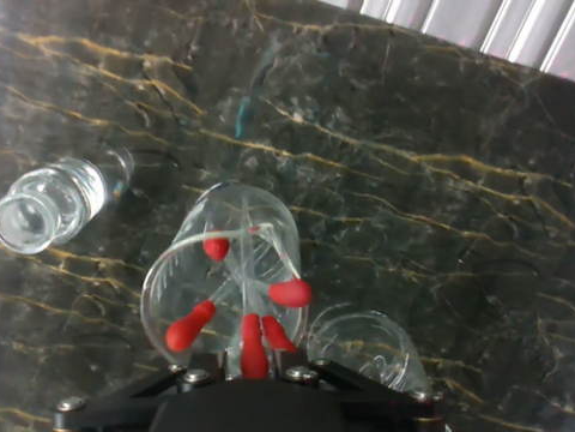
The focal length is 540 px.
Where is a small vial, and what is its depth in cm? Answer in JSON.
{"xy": [58, 196], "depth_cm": 31.1}
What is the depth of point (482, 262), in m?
0.369
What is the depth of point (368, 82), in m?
0.339
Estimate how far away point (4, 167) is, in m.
0.368
